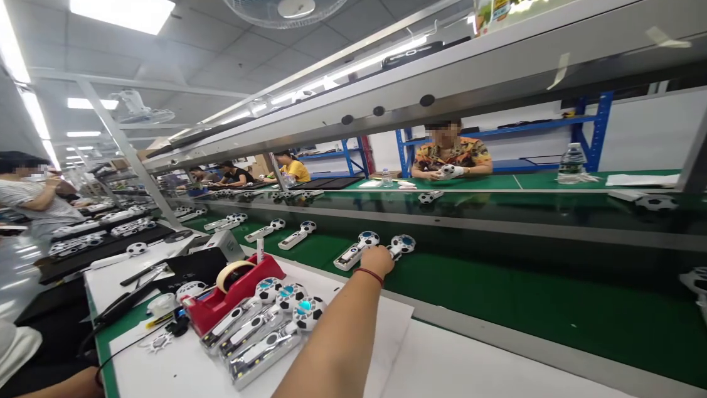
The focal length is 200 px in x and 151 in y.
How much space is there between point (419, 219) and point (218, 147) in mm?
738

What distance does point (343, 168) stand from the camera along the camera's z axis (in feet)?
17.009

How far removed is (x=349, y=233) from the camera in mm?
798

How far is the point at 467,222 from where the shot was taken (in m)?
0.722

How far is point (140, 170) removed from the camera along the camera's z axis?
3.306 ft

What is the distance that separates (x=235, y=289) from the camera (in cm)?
42.9

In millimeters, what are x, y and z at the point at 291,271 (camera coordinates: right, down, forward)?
(-178, 270, 568)

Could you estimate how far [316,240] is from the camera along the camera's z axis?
75.1 cm

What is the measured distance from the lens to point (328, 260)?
23.65 inches

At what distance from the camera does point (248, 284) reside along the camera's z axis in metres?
0.446

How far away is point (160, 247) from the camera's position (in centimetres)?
88.4

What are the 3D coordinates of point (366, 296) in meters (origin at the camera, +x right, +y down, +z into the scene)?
(0.018, 0.191, 0.309)

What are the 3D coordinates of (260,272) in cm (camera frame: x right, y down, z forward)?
(-22.4, 23.3, 47.4)
